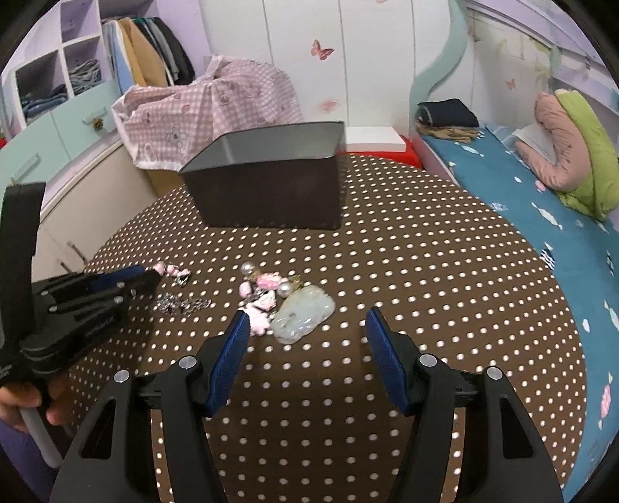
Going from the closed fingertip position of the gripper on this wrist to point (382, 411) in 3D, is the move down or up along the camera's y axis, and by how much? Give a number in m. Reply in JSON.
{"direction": "down", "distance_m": 0.046}

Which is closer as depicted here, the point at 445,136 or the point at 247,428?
the point at 247,428

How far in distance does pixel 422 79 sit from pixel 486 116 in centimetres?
51.1

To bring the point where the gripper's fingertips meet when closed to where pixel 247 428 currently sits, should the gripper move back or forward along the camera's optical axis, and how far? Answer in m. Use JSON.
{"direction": "back", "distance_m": 0.023}

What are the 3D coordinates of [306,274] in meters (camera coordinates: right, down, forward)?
(0.001, 0.013, 0.175)

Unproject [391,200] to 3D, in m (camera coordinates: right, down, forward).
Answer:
(0.085, -0.057, 0.221)

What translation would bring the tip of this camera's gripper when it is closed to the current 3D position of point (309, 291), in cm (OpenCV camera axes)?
(0.2, -1.5, 2.6)

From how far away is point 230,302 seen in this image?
0.547 ft

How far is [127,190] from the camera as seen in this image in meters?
0.710

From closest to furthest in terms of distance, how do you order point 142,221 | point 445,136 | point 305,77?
point 142,221 < point 445,136 < point 305,77

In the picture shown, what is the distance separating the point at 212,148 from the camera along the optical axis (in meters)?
0.217

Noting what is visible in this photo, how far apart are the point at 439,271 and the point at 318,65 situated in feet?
4.438

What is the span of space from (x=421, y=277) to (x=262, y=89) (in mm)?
1052

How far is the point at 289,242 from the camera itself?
0.658 ft

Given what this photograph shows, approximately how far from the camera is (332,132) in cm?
19.2

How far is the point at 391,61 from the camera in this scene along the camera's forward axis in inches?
35.97

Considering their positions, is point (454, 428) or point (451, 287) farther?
point (451, 287)

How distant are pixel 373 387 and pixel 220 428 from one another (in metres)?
0.092

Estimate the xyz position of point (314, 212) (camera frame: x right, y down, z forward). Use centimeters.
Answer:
(0.8, -3.7, 19.2)

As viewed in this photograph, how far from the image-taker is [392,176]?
250 millimetres

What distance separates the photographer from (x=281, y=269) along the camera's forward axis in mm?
181

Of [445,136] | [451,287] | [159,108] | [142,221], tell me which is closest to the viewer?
[451,287]

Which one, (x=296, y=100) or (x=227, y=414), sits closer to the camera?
(x=227, y=414)

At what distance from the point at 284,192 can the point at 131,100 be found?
3.064ft

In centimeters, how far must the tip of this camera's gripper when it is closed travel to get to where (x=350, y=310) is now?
3.5

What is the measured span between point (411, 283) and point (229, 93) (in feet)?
2.553

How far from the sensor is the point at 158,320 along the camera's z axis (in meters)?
0.163
